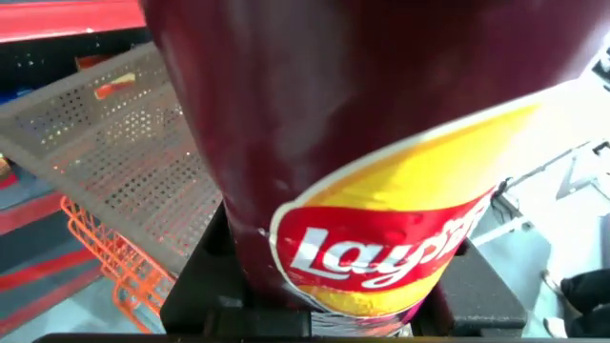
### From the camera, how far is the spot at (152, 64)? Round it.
0.53 m

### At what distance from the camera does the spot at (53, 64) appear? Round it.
0.67 m

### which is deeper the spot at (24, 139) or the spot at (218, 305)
the spot at (24, 139)

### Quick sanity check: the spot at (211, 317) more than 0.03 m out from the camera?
yep

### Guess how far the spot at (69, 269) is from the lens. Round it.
0.93 m

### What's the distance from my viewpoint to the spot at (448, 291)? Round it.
0.08 m

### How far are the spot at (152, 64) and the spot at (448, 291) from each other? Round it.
0.58 m

